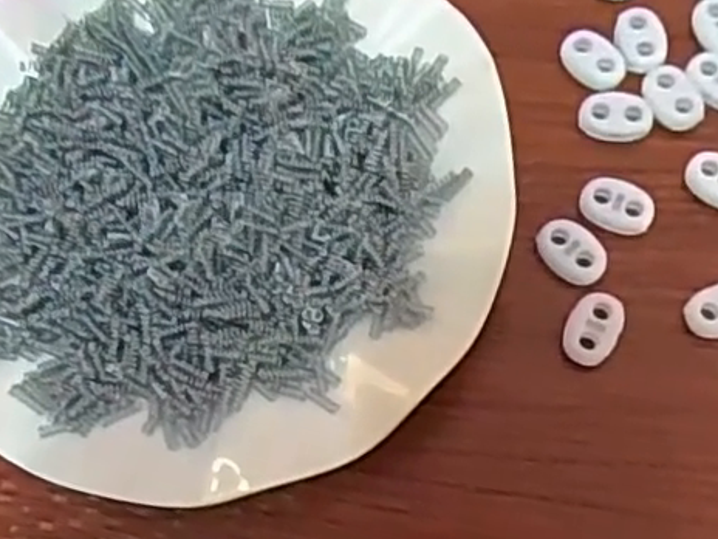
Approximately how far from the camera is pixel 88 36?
0.317 metres

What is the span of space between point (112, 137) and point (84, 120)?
0.035 ft

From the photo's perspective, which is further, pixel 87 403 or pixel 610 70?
pixel 610 70

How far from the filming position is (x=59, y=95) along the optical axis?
30.6cm

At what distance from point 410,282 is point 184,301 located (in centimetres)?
6.7

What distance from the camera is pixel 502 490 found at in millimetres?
267

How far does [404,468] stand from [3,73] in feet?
0.588

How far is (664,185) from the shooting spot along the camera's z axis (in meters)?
0.300

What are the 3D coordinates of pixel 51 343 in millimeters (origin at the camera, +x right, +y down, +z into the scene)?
(-91, 23, 277)

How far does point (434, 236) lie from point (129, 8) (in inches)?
5.05

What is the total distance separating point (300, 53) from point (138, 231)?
76 mm

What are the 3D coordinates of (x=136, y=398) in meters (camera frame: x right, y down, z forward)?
(-0.064, 0.038, 0.267)

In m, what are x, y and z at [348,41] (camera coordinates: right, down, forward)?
(-0.004, -0.071, 0.311)

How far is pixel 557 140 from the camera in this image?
30.7 cm

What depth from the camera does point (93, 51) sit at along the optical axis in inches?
12.38

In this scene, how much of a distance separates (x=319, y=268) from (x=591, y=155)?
0.315ft

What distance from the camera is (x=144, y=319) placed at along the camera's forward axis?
27.8 centimetres

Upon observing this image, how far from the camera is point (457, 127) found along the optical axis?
29.3 cm

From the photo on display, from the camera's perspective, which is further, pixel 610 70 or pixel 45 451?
pixel 610 70

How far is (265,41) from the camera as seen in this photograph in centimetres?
30.9

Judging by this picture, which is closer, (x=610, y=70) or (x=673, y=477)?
(x=673, y=477)
